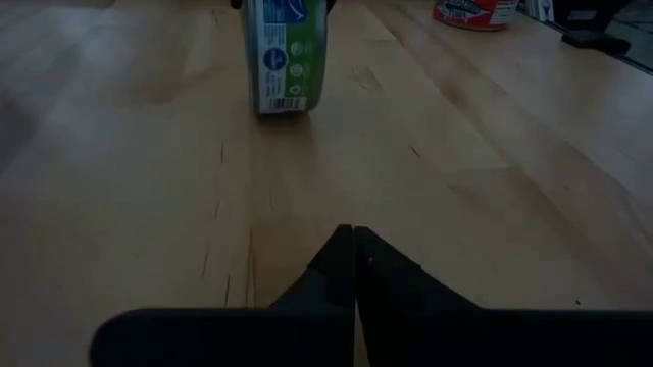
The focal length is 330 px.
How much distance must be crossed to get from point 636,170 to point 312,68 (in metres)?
0.182

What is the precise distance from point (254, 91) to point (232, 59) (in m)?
0.102

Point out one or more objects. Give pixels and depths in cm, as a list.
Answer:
- tin (284,56): 15.9 cm

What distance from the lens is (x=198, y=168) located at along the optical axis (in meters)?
0.159

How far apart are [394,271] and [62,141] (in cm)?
18.4

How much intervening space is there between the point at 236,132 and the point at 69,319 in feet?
0.369

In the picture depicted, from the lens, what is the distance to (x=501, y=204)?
152 mm

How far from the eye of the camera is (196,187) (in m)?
0.149

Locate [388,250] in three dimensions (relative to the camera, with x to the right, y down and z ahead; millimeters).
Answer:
(15, 17, 86)

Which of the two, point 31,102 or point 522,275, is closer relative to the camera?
point 522,275

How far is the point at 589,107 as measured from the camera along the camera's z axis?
0.753ft

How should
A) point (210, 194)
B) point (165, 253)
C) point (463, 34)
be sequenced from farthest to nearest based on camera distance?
point (463, 34) > point (210, 194) > point (165, 253)

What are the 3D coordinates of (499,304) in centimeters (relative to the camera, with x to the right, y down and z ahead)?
(6.0, 4.1, 11.4)

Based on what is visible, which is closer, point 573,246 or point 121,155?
point 573,246

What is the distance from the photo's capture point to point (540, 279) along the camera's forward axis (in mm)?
123

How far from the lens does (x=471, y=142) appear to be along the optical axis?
18.9 centimetres

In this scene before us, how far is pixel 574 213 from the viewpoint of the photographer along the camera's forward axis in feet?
0.493

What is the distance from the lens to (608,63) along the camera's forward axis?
294 mm
